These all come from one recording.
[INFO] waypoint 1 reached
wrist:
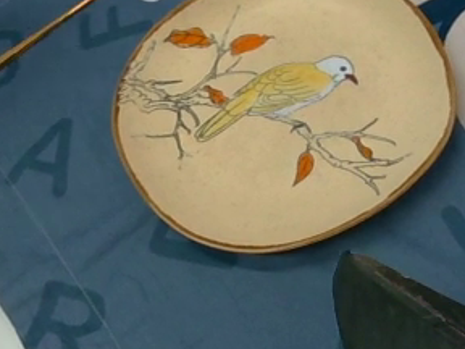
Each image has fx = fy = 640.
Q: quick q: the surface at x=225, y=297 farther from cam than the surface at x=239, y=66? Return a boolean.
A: false
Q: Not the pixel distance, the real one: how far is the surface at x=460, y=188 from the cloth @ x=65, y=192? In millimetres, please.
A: 238 millimeters
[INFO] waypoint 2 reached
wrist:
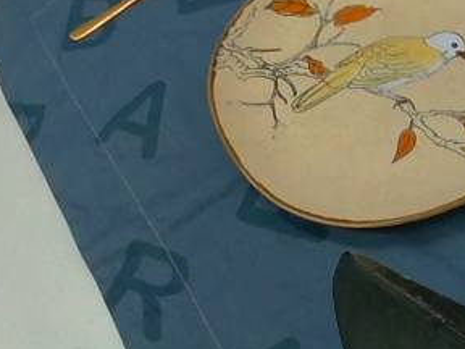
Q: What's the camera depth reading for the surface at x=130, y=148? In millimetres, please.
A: 431 millimeters
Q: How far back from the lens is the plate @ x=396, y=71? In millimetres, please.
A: 394 millimeters
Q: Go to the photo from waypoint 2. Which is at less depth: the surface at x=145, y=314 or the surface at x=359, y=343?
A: the surface at x=359, y=343
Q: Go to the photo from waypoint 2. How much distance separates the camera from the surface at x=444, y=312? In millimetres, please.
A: 106 millimeters
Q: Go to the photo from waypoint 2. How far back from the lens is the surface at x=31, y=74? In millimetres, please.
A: 490 millimeters
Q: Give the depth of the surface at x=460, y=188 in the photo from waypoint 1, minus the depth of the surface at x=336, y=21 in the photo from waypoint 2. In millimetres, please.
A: -61 millimeters
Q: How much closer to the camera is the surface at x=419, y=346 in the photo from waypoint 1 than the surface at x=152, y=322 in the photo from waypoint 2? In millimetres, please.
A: 265 millimeters
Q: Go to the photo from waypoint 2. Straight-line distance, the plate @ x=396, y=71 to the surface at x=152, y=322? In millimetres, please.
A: 207 millimeters
